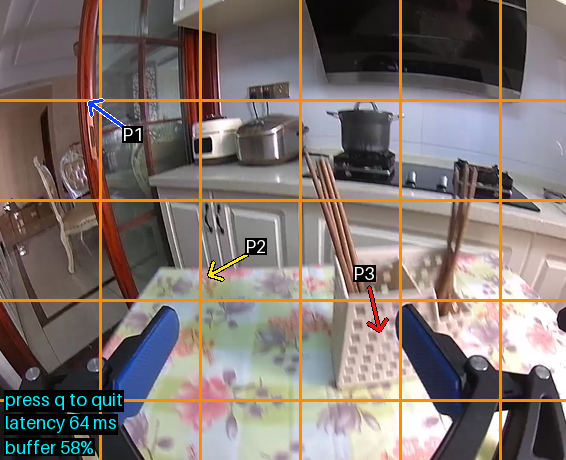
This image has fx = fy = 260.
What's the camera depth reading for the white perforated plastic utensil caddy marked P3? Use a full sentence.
Along the camera's viewing axis, the white perforated plastic utensil caddy marked P3 is 8.7 inches out.
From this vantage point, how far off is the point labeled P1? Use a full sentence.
The point labeled P1 lies at roughly 33.1 inches from the camera.
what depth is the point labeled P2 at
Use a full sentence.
The camera's distance to the point labeled P2 comes out to 20.3 inches.
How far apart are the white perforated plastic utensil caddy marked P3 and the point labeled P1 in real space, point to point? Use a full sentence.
As the crow flies, the white perforated plastic utensil caddy marked P3 to the point labeled P1 is 51.6 inches.
